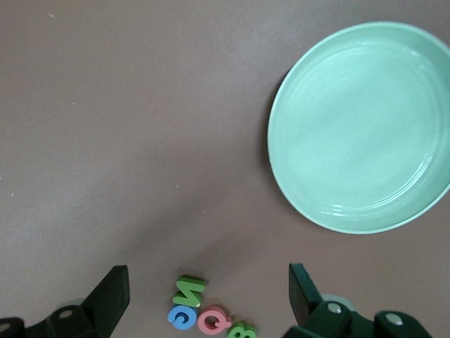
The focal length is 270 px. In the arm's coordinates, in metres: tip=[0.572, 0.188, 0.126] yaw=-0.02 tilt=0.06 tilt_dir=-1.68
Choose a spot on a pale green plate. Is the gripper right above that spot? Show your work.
Pale green plate: pixel (362, 127)
Spot straight below the gripper: (215, 204)
Error right in the image ≈ 0.151 m
Error up in the image ≈ 0.079 m
Image right, in the arm's axes = (cos(yaw), sin(yaw)) = (cos(-0.02), sin(-0.02)) = (1.000, -0.020)
Image up, in the arm's axes = (-sin(yaw), cos(yaw)) = (0.020, 1.000)
Move = error right × image right + error up × image up = 0.151 × (1.000, -0.020) + 0.079 × (0.020, 1.000) = (0.153, 0.076) m
New position = tip + move = (0.572, 0.188) + (0.153, 0.076) = (0.725, 0.264) m
Distance to move = √(0.153² + 0.076²) = 0.171 m
Lined up (within 0.02 m)? 0.171 ≥ 0.02, so no
